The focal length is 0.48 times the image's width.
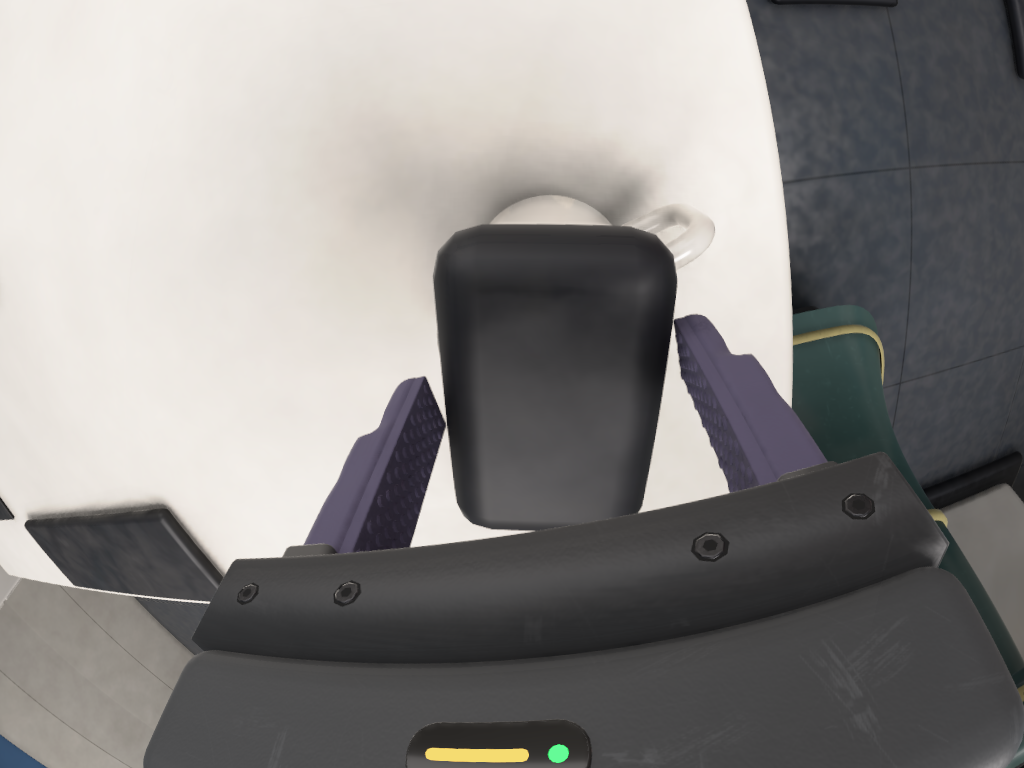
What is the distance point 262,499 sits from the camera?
0.377m

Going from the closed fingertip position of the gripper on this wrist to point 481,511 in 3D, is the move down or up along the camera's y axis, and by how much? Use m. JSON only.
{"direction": "down", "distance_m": 0.046}

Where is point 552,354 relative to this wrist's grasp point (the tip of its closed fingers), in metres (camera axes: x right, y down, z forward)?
(-0.002, -0.005, -0.020)

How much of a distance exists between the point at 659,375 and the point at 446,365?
0.062m

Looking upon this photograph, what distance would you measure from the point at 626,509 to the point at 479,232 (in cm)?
10.1

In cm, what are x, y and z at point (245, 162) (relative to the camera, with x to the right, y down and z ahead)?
(-15.5, -12.9, 23.9)

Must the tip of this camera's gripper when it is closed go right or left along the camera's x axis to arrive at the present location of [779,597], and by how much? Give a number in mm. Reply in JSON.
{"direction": "right", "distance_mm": 17}

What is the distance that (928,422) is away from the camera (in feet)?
3.754

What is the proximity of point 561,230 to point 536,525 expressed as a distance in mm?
98

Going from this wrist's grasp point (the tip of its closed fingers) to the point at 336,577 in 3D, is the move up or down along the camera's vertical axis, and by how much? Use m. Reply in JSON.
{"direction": "down", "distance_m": 0.032}

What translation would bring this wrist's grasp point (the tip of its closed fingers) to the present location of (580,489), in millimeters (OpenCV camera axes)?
(9, 37, 3)

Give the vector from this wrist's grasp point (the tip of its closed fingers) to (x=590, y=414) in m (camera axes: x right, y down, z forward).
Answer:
(0.010, 0.012, -0.012)

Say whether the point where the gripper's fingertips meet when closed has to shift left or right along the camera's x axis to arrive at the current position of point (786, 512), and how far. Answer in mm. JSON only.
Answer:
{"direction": "right", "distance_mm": 22}

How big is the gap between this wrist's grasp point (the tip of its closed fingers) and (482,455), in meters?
0.033

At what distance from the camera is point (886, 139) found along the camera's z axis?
787mm

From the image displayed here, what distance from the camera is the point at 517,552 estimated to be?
6.4 cm

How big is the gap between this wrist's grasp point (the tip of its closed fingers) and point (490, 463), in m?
0.034

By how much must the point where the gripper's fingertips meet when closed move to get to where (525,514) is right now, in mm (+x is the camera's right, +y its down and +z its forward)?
(-8, 47, 11)

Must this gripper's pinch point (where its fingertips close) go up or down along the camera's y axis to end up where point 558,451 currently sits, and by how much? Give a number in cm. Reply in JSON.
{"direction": "down", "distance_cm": 2.3}

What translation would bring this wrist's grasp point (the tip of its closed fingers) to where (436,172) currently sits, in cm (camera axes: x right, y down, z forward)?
(-5.2, -10.8, 8.8)
